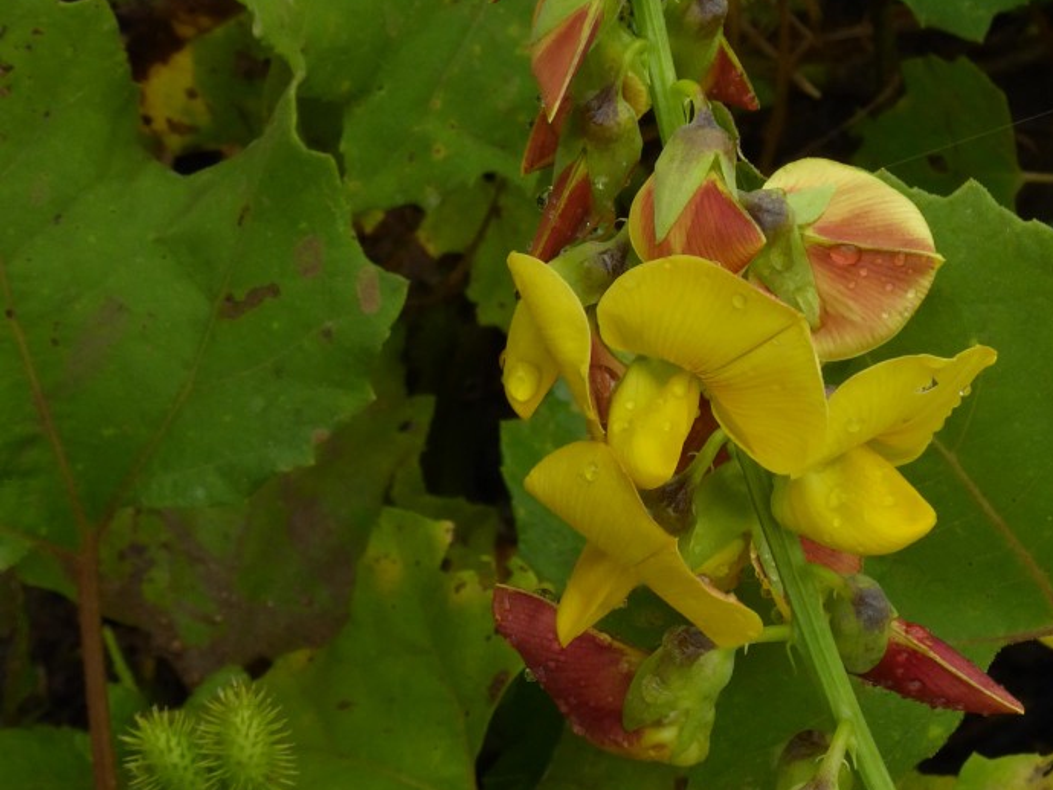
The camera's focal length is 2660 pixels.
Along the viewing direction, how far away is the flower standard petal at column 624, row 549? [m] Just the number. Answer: 0.262
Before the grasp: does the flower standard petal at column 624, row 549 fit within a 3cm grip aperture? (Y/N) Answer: Y.
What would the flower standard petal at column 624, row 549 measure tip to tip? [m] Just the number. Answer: 0.027
